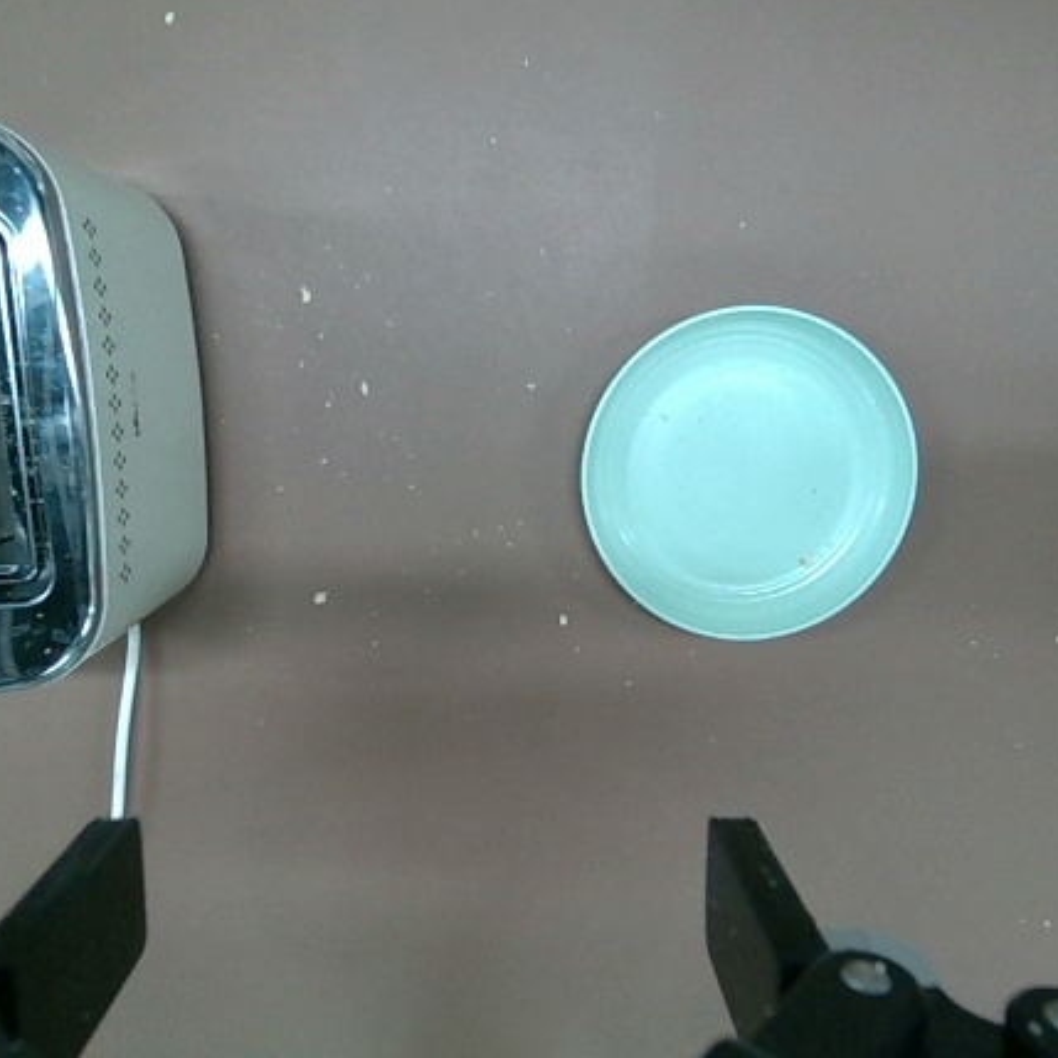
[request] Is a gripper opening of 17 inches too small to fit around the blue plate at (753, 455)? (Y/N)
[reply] N
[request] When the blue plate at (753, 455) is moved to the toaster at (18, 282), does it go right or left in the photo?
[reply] left
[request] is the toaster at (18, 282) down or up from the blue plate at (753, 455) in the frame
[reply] up
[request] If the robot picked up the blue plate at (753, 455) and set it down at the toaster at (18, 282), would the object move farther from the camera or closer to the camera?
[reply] closer
